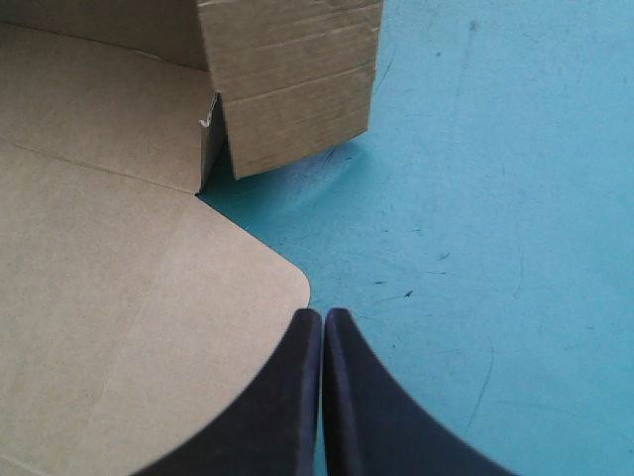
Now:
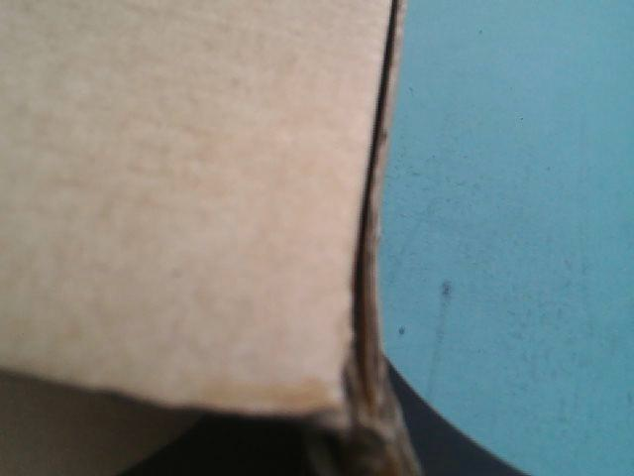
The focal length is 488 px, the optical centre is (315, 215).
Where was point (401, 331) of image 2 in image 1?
[437, 55]
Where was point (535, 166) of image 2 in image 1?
out of view
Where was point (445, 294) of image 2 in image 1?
[472, 29]
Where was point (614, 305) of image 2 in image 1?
[617, 22]
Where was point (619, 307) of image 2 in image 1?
[622, 23]
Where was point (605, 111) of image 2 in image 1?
out of view
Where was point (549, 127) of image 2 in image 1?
out of view
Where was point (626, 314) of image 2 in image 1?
[628, 27]
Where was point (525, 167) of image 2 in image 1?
out of view
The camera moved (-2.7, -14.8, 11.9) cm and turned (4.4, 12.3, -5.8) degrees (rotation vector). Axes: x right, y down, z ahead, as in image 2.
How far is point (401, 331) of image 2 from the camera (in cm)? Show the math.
Same point in image 1: (437, 55)
Lens distortion: small
With the camera's turn undone = (437, 55) rotated by (-4.4, -12.3, 5.8) degrees = (341, 107)
Disparity in y = 107 - 331 = -224 px
Pixels from centre = 107 - 215 = -108 px
Depth = (focal length * move down - pixels from centre * move ahead) / disparity = (488 * (-14.8) - (-108) * 11.9) / (-224) = (-7222.4 - (-1285.2)) / (-224) = -5937.2 / (-224) = 26.5 cm
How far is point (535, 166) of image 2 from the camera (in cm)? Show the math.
Same point in image 1: out of view, so can't triangulate
Depth by eye: about 33.2 cm
